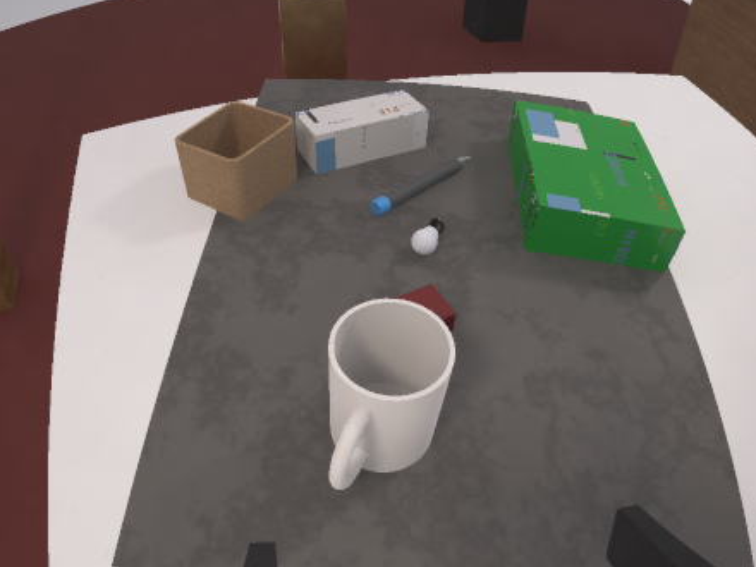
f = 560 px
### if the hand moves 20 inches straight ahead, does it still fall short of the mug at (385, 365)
no

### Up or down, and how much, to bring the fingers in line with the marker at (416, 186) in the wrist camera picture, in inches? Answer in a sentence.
In the gripper frame, the marker at (416, 186)'s up/down displacement from the approach line is 4.0 inches up.

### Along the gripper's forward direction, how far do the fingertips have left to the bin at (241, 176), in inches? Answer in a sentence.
In the gripper's forward direction, the gap from the tips to the bin at (241, 176) measures 15.4 inches.

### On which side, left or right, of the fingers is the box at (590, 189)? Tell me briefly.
The box at (590, 189) is positioned to the gripper's right.

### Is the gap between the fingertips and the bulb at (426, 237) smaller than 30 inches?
yes

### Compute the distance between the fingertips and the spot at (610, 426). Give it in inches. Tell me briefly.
The spot at (610, 426) sits 11.8 inches from the gripper's fingertips.

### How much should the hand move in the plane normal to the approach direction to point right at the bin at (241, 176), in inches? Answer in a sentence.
To point right at the bin at (241, 176), I need to shift 3.6 inches left and 4.2 inches up.

